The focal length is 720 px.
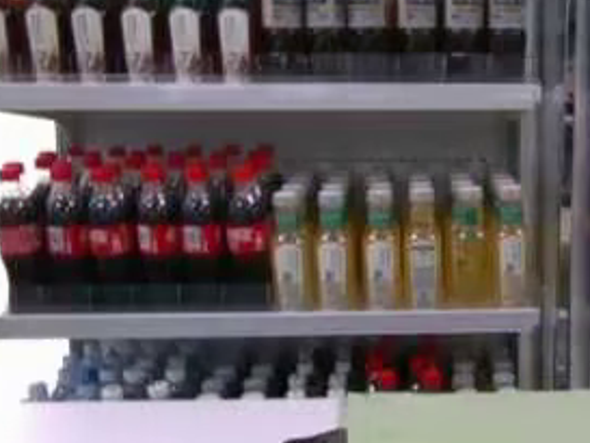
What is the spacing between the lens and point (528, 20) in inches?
43.90

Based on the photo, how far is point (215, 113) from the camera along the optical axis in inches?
58.37

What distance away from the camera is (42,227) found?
1.233 meters

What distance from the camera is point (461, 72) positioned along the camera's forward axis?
1.147m

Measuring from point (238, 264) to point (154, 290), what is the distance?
14.2cm

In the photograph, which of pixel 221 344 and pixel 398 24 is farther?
pixel 221 344

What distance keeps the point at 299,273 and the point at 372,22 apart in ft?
1.357

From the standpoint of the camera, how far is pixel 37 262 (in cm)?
123.9

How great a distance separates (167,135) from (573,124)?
32.81 inches

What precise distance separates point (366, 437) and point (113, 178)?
0.793m

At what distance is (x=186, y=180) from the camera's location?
1207 millimetres

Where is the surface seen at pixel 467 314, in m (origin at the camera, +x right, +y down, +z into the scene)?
(0.277, 0.149, 1.117)

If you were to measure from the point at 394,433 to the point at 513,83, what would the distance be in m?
0.728

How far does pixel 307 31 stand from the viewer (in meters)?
1.168

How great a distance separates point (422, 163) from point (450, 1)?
39.4cm

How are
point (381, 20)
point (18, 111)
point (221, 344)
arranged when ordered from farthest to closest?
point (221, 344) > point (18, 111) > point (381, 20)

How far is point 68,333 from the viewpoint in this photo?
122.6 centimetres

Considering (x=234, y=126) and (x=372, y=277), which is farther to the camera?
(x=234, y=126)

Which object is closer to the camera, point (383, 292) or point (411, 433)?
point (411, 433)

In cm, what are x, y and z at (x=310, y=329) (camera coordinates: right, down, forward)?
(2.7, 17.4, 116.6)

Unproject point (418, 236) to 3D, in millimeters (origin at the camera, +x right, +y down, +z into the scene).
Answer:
(199, 24, 1143)

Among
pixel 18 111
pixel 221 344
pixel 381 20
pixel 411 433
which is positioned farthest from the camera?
pixel 221 344

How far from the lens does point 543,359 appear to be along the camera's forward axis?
110.1 cm
